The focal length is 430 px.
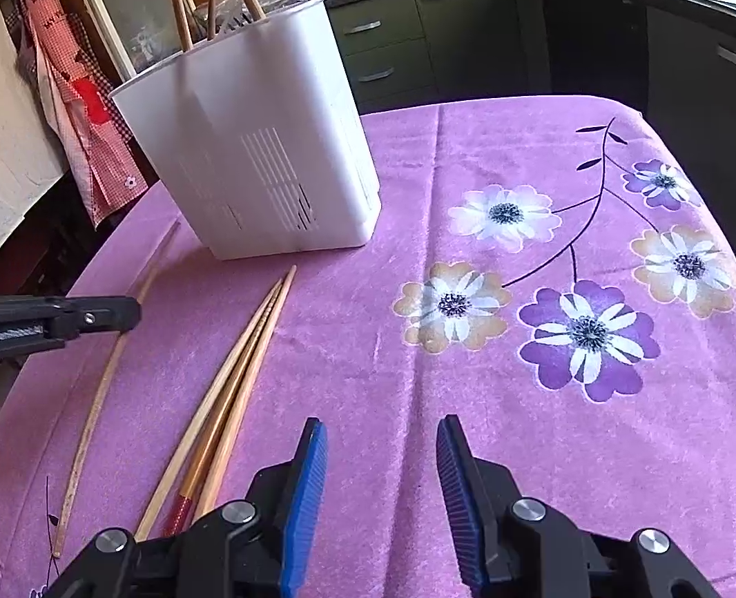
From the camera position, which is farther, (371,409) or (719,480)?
(371,409)

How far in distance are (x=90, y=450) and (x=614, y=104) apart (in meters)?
0.542

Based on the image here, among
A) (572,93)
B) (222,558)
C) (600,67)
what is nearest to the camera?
(222,558)

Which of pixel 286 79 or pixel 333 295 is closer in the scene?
pixel 286 79

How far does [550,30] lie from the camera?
1162 millimetres

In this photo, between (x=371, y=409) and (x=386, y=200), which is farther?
(x=386, y=200)

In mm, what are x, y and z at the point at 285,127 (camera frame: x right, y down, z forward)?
(-45, -95, 219)

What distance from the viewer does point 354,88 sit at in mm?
1632

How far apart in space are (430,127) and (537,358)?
0.920 feet

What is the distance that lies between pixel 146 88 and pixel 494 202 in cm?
23.6

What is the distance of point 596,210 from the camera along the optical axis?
0.246 meters

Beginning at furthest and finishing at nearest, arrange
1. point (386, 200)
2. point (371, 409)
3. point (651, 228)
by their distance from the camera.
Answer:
point (386, 200) → point (651, 228) → point (371, 409)

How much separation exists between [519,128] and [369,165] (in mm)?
167

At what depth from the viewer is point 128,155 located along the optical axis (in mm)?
1108

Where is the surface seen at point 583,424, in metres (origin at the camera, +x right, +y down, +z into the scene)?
(0.091, 0.052, 0.158)

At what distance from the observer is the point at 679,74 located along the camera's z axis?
63.3 centimetres

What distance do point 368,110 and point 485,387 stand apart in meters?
1.743

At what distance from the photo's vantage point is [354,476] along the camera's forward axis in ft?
0.566

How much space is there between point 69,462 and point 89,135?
1.156 meters

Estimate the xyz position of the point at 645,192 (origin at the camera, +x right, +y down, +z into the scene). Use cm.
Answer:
(19.3, -7.9, 24.6)

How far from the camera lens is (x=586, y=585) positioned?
53 mm

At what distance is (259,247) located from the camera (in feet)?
0.983

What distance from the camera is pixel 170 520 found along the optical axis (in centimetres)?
17.6
